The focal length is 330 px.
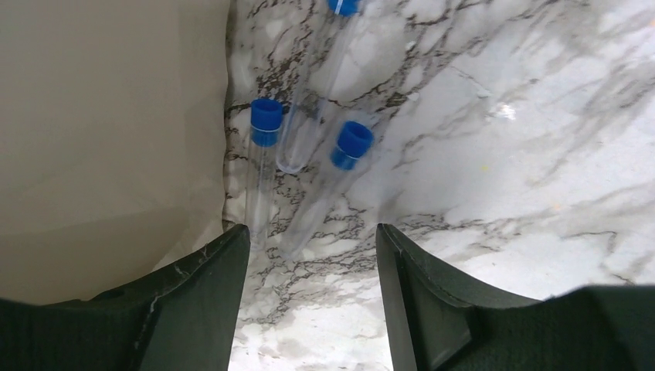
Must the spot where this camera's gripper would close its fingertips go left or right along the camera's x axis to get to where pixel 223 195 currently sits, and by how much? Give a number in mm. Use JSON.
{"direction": "left", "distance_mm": 49}

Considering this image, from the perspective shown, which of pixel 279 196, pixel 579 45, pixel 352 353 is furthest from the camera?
pixel 352 353

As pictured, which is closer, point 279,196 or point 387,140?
point 387,140

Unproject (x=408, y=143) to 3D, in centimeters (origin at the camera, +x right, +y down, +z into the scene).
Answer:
(3.1, -1.8, 13.2)

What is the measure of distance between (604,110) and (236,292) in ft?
0.461

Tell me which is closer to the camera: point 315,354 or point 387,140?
point 387,140

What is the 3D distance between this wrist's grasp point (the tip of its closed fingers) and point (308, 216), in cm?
1.9

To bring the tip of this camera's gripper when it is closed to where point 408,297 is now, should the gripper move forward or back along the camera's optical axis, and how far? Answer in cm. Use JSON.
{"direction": "back", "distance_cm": 5.5}

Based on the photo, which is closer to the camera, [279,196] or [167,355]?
[167,355]

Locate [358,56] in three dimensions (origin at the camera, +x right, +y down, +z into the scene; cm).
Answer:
(1.0, -4.7, 11.9)

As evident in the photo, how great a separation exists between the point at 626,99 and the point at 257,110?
0.405 feet

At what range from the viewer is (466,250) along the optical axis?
0.495 ft

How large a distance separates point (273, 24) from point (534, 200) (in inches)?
4.71

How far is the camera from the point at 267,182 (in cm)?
16.3

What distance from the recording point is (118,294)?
0.242ft

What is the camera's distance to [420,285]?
0.271 ft

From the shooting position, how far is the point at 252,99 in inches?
5.54

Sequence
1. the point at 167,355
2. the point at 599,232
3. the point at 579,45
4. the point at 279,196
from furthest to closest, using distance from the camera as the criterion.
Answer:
the point at 279,196
the point at 599,232
the point at 579,45
the point at 167,355

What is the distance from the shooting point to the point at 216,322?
0.103 meters

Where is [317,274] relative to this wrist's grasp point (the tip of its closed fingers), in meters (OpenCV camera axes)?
(0.000, 0.029, 0.041)

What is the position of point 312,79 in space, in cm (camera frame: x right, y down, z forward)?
(-0.7, -4.2, 12.9)

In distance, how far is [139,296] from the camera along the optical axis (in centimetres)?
7.1

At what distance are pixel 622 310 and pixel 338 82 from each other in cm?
11.0

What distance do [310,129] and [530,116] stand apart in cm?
8.1

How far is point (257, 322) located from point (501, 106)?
0.205m

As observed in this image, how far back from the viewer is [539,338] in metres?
0.043

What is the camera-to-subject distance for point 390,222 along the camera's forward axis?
15.5 centimetres
